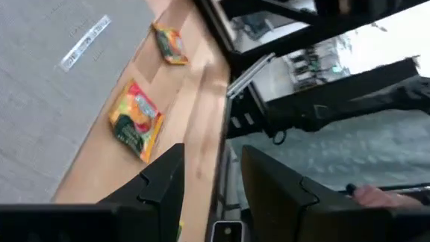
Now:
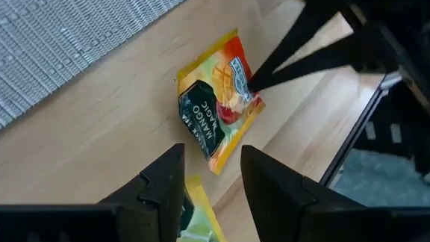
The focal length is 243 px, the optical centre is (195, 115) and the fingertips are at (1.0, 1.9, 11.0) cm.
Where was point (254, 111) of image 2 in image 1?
[159, 122]
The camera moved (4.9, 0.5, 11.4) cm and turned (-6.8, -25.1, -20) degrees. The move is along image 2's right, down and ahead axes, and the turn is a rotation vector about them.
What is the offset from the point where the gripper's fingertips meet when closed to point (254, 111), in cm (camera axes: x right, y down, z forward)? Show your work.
Match in image 1: (159, 122)
Lens distortion: small
Corrected for the turn = (159, 122) rotated by (6.8, 25.1, 20) degrees = (271, 99)
Shift in x = 271 − 254 = 17 px
Pixels from centre = 271 − 195 = 76 px
Depth = (focal length × move right − pixels from centre × move ahead) ÷ shift = (243 × 4.9 − 76 × 11.4) ÷ 17 = (1190.7 − 866.4) ÷ 17 = 324.3 ÷ 17 = 19.1 cm
Right of the camera = (x − centre x) × depth ÷ focal length = (254 − 195) × 19.1 ÷ 243 = 4.6 cm
Down from the camera = (y − centre y) × depth ÷ focal length = (111 − 115) × 19.1 ÷ 243 = -0.3 cm
Offset = (right, down, depth) − fingertips = (4.6, -0.3, 19.1) − (1.0, 1.9, 11.0) = (3.6, -2.2, 8.1) cm
Between the fingers? no
